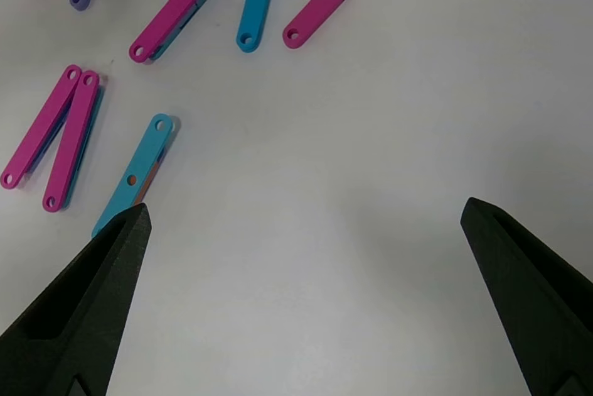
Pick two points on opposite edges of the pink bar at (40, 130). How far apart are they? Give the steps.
True span ≈ 12.8 cm
Endpoints: (5, 188), (79, 67)
Span in pixels = √((79 − 5)² + (188 − 67)²) = 142 px
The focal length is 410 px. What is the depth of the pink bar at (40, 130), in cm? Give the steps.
Depth = focal length × true span / span in pixels = 410 × 12.8 / 142 = 37.0 cm
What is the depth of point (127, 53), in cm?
36.5
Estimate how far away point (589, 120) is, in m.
0.254
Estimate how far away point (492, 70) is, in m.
0.274
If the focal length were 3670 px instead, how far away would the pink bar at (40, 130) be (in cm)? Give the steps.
Depth = focal length × true span / span in pixels = 3670 × 12.8 / 142 = 330.8 cm
